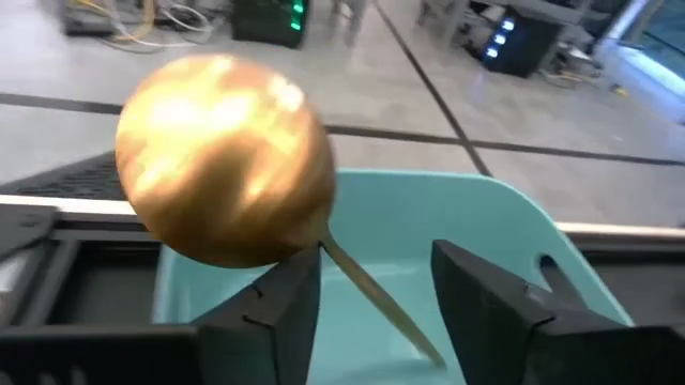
From where the picture was taken, the teal bin @ 503,231 is about 9.0 in away.
The 3D distance between the teal bin @ 503,231 and pixel 224,74 comes to 7.9 in.
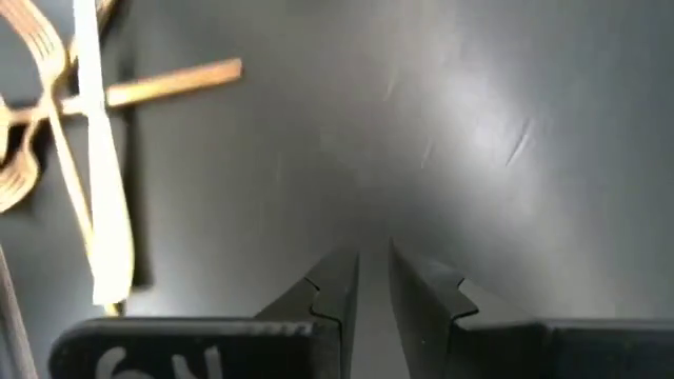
From where the picture was taken, the gold stick @ 169,83 is about 8.4 in away.
The 3D distance between the gold stick @ 169,83 and pixel 222,263 comes to 4.6 in.
